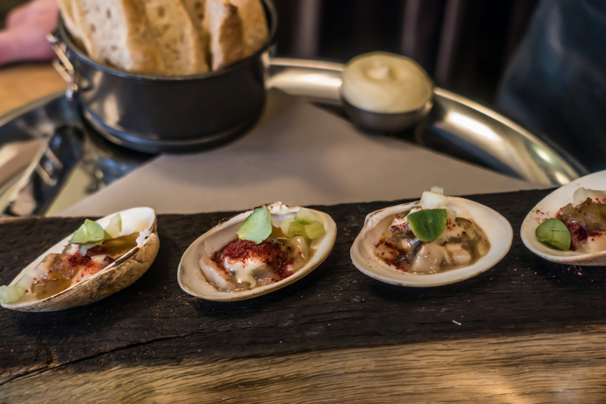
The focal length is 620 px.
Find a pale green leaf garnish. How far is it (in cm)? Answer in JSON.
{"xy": [89, 234], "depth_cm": 30.5}
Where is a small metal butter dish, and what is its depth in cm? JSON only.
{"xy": [385, 118], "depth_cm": 41.2}
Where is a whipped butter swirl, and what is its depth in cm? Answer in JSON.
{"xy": [385, 83], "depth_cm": 40.3}
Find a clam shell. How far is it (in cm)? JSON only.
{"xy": [226, 235], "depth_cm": 32.3}
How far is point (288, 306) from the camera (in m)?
0.301
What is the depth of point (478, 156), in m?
0.429
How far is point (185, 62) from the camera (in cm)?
38.1
